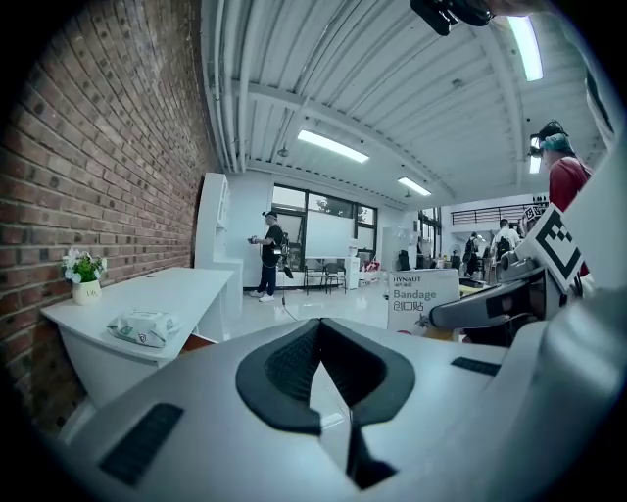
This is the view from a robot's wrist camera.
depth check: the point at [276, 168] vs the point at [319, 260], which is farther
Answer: the point at [319, 260]
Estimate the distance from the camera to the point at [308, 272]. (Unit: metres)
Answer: 3.47 m
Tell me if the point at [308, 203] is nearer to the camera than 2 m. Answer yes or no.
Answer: no
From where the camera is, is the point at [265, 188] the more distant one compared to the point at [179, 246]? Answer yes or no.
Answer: yes
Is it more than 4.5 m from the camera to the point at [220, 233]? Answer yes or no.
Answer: no
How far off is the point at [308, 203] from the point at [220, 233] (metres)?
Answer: 2.29 m
